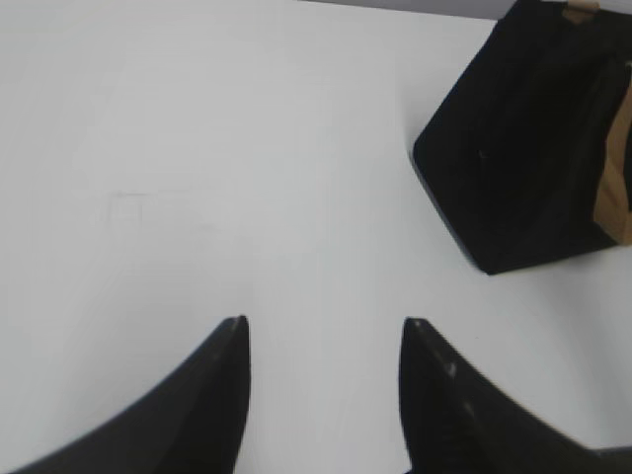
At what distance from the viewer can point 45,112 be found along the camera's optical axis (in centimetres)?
44.4

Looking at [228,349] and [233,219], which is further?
[233,219]

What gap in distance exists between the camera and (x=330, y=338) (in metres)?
0.35

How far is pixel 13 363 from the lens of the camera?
0.30 metres

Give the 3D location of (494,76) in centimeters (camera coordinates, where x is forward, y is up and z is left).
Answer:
(37.2, 11.2, -13.3)

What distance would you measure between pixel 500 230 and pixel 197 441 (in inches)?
14.53

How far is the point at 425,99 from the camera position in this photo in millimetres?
546

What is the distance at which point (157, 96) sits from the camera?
0.48 metres

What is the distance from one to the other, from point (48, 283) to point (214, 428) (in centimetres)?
30.7

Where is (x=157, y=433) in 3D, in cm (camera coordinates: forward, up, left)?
(7.0, -3.0, 2.3)

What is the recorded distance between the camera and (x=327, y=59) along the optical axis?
565 millimetres

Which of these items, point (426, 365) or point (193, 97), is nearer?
point (426, 365)

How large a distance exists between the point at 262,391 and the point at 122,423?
0.26 metres

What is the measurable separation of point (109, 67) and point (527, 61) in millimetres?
395

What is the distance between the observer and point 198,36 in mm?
560

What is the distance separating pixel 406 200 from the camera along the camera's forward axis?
448mm

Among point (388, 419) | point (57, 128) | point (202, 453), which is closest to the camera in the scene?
point (202, 453)

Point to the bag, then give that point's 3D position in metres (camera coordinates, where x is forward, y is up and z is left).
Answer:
(523, 158), at (0.369, 0.049, -0.155)
